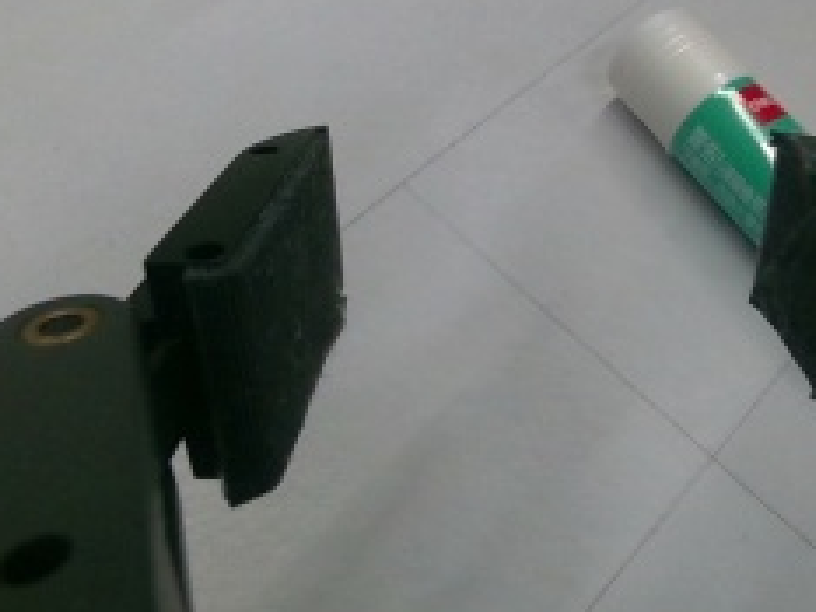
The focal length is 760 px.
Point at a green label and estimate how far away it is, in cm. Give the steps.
Pixel: (719, 145)
Endpoints: (709, 193), (786, 116)
Span in the image = √((786 − 709)² + (193 − 116)²) = 109 px
Real span ≈ 2.3 cm
Depth = focal length × real span ÷ span in the image = 760 × 2.3 ÷ 109 = 16.0 cm
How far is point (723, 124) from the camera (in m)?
0.167
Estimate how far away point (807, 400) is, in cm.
16.0
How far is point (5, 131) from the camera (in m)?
0.181
